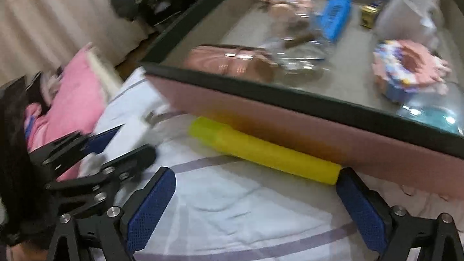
the yellow highlighter grasp width = 0.5 in
the yellow highlighter depth (from camera) = 5.1 in
